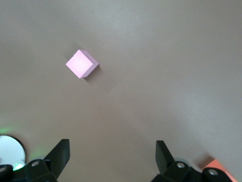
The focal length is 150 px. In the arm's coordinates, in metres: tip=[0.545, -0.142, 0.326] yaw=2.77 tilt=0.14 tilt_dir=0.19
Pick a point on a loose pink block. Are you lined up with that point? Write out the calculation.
Loose pink block: at (82, 63)
Where the gripper would land: (131, 94)
Gap right in the image ≈ -0.138 m
Gap up in the image ≈ 0.104 m
Image right, in the arm's axes = (cos(yaw), sin(yaw)) = (cos(2.77), sin(2.77)) = (-0.932, 0.363)
Image up, in the arm's axes = (-sin(yaw), cos(yaw)) = (-0.363, -0.932)
Move = gap right × image right + gap up × image up = -0.138 × (-0.932, 0.363) + 0.104 × (-0.363, -0.932) = (0.091, -0.147) m
Target = tip + move = (0.545, -0.142) + (0.091, -0.147) = (0.636, -0.289) m
Distance to move = √(0.091² + (-0.147)²) = 0.173 m
Lined up (within 0.02 m)? 0.173 ≥ 0.02, so no
